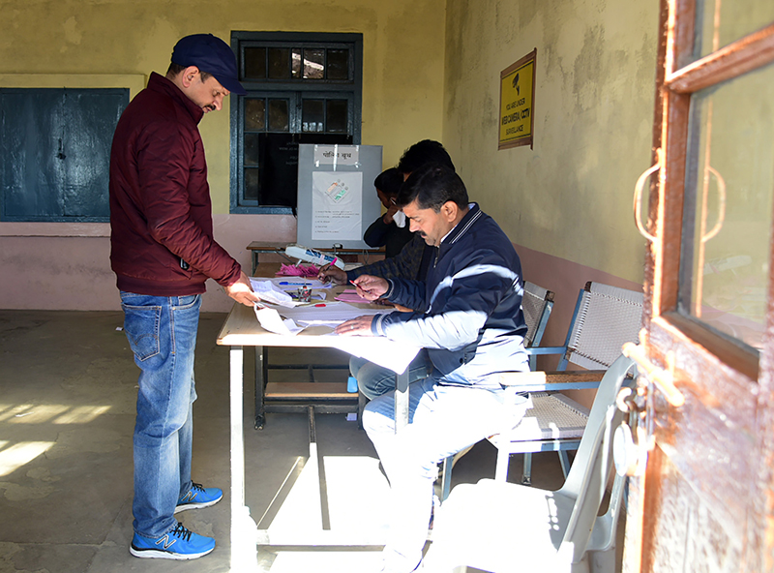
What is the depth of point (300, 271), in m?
3.322
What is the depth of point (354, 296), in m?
2.742
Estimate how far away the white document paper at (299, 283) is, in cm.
302.3
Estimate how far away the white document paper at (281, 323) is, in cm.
205.3
